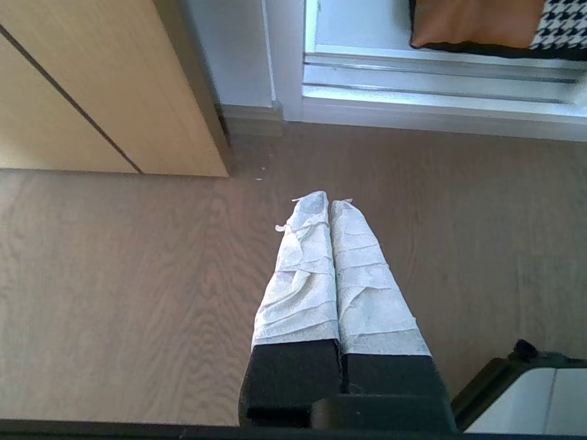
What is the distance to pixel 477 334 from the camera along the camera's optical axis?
66.0 centimetres

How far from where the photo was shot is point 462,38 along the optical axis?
2.092ft

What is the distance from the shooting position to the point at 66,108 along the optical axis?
49.6 centimetres

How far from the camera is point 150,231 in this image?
69.8 cm

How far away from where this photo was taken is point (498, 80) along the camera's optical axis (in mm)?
711

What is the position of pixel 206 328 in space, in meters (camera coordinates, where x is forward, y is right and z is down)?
(0.656, -0.145, 0.181)

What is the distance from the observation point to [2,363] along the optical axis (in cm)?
63.4

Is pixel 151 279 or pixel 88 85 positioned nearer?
pixel 88 85

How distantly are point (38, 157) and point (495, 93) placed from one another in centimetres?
78.9

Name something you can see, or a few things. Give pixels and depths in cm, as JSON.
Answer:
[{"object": "wooden floor", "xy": [78, 275], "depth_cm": 67.4}]

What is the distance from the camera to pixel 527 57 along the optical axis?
2.192 feet

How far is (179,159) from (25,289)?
35.0 centimetres

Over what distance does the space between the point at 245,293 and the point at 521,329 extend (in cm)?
46.6

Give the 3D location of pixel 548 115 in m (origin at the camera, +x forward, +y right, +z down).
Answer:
(0.702, 0.447, -0.184)

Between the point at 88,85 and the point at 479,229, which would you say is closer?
the point at 88,85

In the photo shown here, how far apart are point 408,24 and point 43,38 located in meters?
0.60

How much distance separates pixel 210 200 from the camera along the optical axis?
717 millimetres
